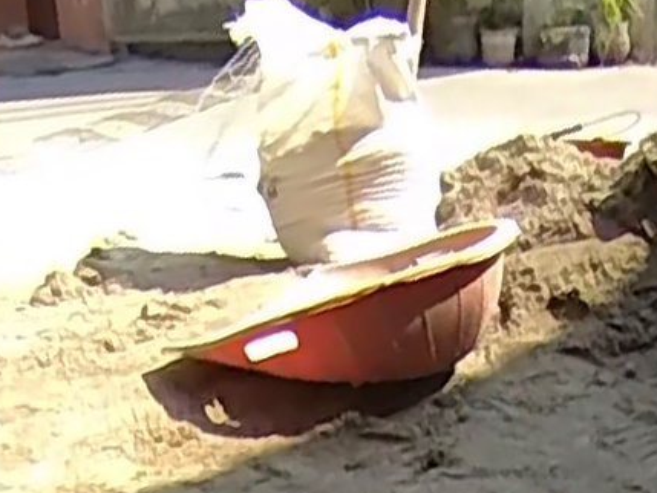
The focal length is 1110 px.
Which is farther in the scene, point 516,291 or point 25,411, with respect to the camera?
point 516,291

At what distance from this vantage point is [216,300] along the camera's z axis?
64.01 inches

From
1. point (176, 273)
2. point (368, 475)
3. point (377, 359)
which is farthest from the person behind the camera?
point (176, 273)

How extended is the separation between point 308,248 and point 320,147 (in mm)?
164

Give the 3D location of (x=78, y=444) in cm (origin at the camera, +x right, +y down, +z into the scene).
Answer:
(-27.8, 22.1, 123.0)

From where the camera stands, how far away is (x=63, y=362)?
1452 millimetres

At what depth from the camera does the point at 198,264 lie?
187.2cm

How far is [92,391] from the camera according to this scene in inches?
53.79

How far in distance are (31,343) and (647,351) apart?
2.717 ft

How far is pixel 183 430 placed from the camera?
1.271 m

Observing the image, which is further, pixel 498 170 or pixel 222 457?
pixel 498 170

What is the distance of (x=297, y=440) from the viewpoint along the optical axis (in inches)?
48.78

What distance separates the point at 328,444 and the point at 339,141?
582 millimetres

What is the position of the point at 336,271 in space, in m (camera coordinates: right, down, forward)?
(0.011, 0.037, 1.590)

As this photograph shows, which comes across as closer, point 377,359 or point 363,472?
point 363,472

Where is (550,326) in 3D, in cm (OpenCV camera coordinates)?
(29.2, 10.6, 144.7)

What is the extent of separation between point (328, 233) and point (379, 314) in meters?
0.494

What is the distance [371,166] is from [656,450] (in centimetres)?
63.9

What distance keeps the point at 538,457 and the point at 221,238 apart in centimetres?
169.2

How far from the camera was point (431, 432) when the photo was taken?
123.2 cm

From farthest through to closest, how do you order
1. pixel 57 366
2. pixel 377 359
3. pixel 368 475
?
pixel 57 366
pixel 377 359
pixel 368 475

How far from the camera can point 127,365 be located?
142.2cm

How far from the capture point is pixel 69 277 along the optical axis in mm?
1702
